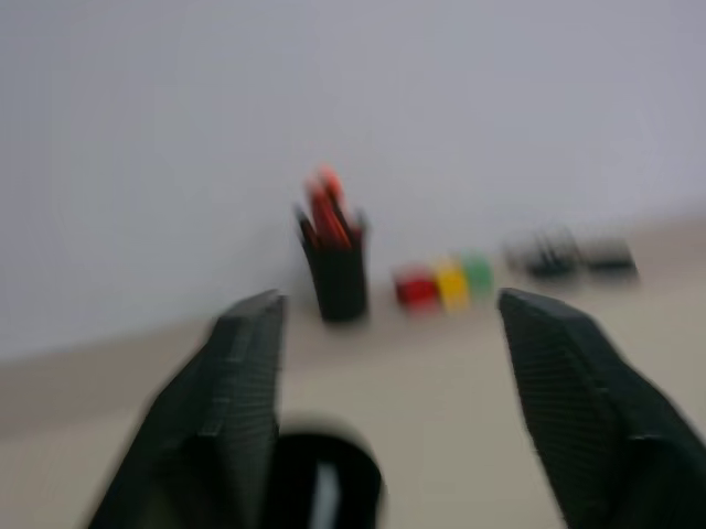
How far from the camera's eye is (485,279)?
0.59 meters

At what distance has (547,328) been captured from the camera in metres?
0.08

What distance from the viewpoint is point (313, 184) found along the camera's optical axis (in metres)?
0.60

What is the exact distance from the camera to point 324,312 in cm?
55.8

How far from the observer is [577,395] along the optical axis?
0.07 metres

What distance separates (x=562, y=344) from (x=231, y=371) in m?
0.05

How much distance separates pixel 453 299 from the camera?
0.58 m

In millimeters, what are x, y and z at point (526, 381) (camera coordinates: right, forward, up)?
(36, 90, -24)

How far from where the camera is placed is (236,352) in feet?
0.23

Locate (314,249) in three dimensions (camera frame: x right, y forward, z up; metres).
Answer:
(-0.046, 0.529, 0.019)

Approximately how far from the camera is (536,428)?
8.6cm

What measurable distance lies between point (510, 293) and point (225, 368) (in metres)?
0.07

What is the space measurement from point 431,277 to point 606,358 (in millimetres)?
514

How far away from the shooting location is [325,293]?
547 millimetres

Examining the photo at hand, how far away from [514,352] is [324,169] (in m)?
0.53

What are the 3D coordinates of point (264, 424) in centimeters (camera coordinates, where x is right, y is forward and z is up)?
(-1.6, 8.0, -2.9)

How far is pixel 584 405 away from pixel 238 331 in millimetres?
57

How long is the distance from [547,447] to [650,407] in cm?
2.4
